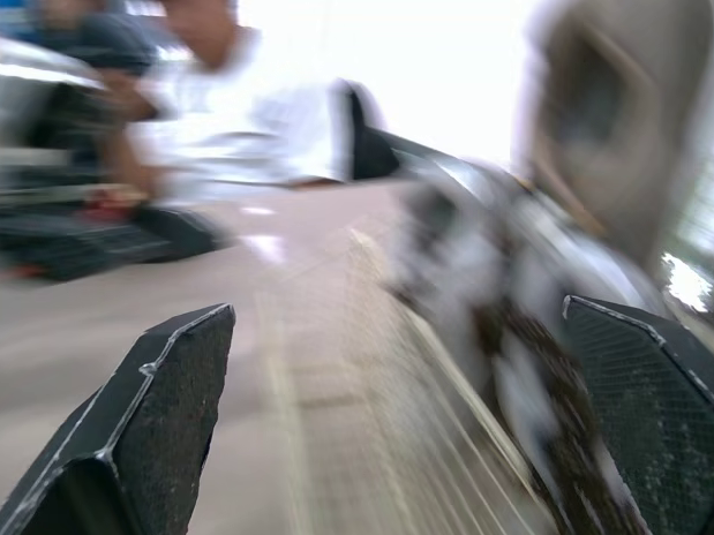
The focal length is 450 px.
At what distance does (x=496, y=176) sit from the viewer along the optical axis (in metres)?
0.22

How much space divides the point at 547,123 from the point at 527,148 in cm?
1.5

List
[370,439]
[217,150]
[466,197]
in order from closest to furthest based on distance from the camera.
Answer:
[466,197]
[370,439]
[217,150]

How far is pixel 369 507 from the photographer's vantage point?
0.27 m

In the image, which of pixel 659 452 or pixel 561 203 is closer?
pixel 659 452

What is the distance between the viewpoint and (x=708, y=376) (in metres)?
0.06

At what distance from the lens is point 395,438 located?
31.7 cm

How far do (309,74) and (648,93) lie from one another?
2.656ft

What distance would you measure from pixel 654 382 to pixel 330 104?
0.91 metres

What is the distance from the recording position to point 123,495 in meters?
0.06

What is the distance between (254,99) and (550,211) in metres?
0.80

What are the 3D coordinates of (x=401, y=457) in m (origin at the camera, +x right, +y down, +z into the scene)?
(0.030, 0.129, 0.305)

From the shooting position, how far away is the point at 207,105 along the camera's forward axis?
2.891 ft

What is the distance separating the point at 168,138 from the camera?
874 mm

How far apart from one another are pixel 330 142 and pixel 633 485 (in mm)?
875

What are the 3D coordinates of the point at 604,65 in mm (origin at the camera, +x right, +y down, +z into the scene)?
(105, -85, 187)

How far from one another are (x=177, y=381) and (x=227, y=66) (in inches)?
37.01

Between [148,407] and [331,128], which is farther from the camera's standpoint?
[331,128]

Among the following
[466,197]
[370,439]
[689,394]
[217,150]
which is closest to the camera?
[689,394]

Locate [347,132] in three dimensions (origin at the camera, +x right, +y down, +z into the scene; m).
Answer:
(-0.019, -0.269, 0.896)

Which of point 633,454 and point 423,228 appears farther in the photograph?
point 423,228

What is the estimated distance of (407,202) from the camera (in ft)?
0.75

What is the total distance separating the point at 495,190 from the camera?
0.690ft
